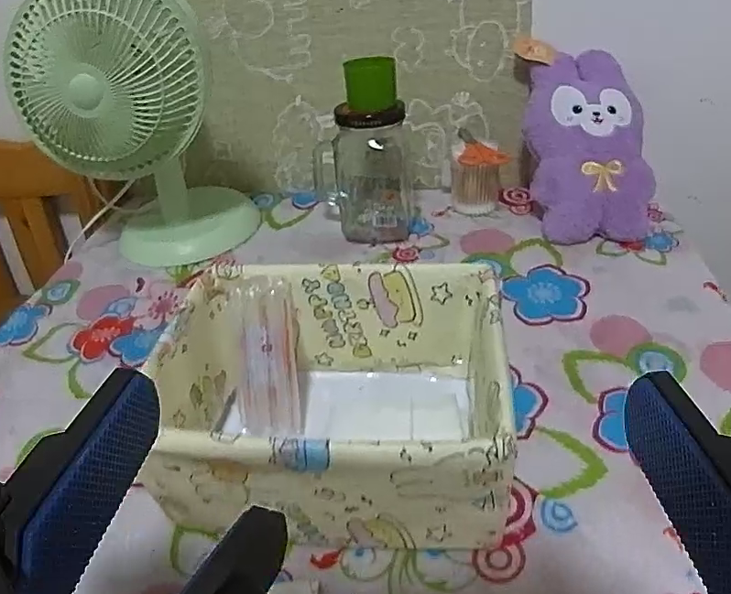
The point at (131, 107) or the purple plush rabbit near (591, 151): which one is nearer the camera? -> point at (131, 107)
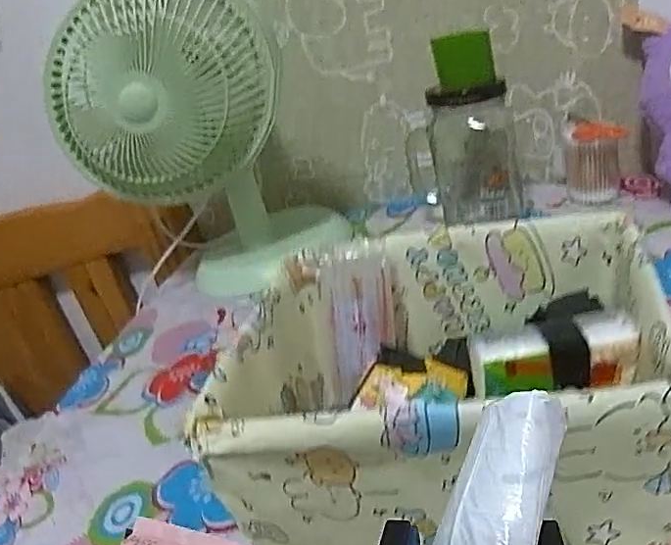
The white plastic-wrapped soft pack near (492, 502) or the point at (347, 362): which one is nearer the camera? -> white plastic-wrapped soft pack near (492, 502)
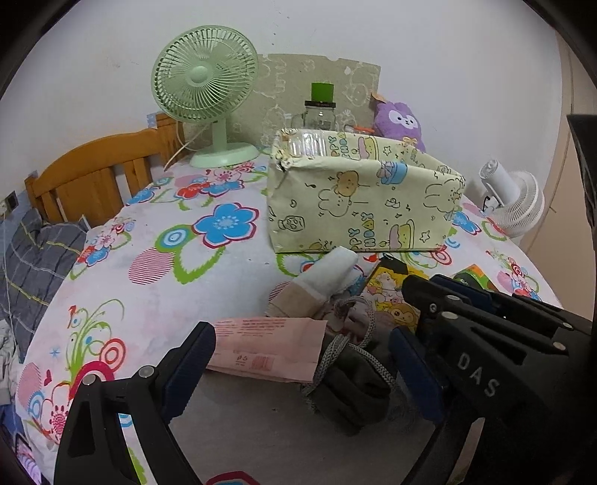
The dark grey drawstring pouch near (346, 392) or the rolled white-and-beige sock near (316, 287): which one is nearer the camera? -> dark grey drawstring pouch
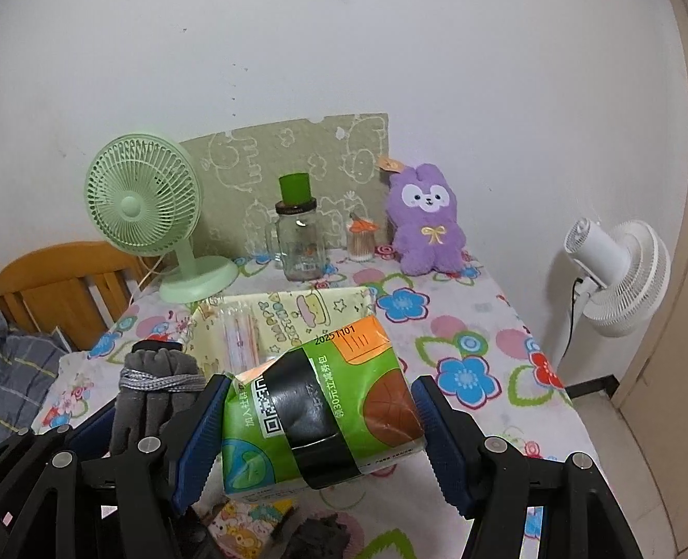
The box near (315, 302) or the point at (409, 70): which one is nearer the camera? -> box near (315, 302)
